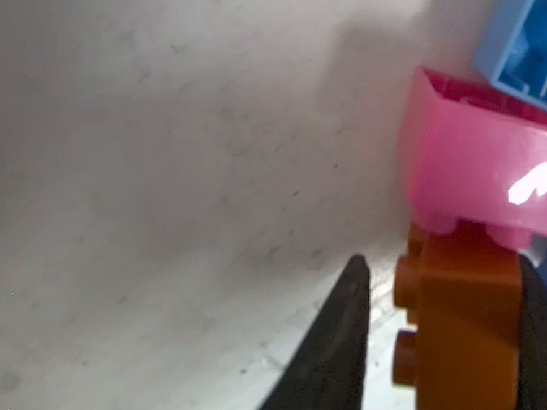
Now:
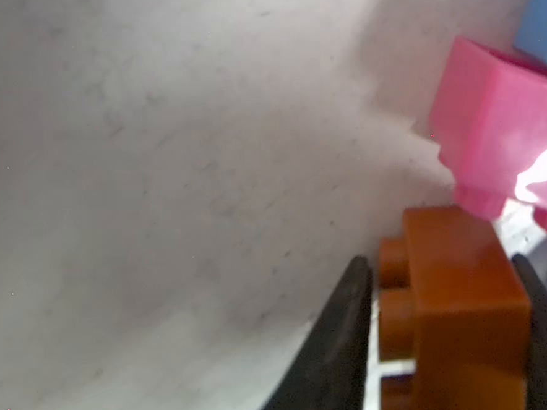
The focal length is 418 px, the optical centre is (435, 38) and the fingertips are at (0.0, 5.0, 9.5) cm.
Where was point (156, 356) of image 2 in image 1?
[177, 283]
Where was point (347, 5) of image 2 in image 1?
out of view
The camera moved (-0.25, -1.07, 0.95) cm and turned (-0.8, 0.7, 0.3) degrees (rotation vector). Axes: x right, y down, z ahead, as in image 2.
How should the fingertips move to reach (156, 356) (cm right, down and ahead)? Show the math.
Match in image 1: (177, 283)
Lens distortion: small
Corrected for the turn = (177, 283) rotated by (0.8, -0.7, -0.3) degrees = (173, 278)
Parallax in y = 278 − 356 = -78 px
Pixels from centre = 278 − 38 = 240 px
Depth = (focal length × move down − pixels from centre × move ahead) / parallax = (418 × (-1.07) − 240 × 0.95) / (-78) = (-447.26 − 228) / (-78) = -675.26 / (-78) = 8.7 cm
Right of the camera ≈ -5.8 cm
Down from the camera ≈ 6.2 cm
From the fingertips = (right, down, depth) − fingertips = (-5.8, 6.2, 8.7) − (0.0, 5.0, 9.5) = (-5.8, 1.2, -0.8) cm
Is that point where the fingertips would close? no
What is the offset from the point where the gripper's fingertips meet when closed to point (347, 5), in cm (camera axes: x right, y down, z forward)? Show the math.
Match in image 1: out of view, so can't triangulate
Depth by eye ≈ 8.9 cm
Right of the camera = (x − centre x) × depth / focal length = (347 − 435) × 8.9 / 418 = -1.9 cm
Down from the camera = (y − centre y) × depth / focal length = (5 − 38) × 8.9 / 418 = -0.7 cm
From the fingertips = (right, down, depth) − fingertips = (-1.9, -0.7, 8.9) − (0.0, 5.0, 9.5) = (-1.9, -5.7, -0.6) cm
Is that point where the fingertips would close? no
